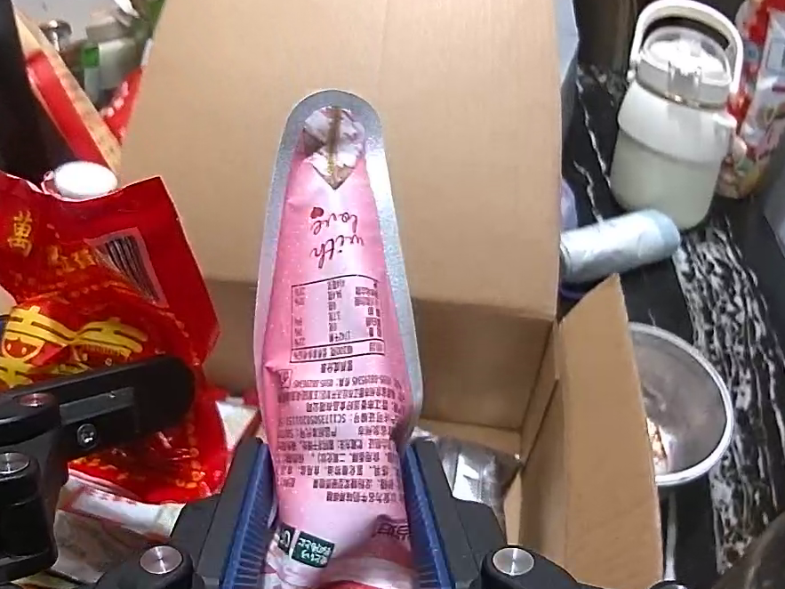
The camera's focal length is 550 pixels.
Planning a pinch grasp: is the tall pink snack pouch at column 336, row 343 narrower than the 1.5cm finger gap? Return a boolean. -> false
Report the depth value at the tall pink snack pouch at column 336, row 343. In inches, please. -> roughly 4.7in
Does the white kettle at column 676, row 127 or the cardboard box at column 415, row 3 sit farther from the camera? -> the white kettle
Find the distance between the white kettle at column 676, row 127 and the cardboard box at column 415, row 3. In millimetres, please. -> roughly 236mm
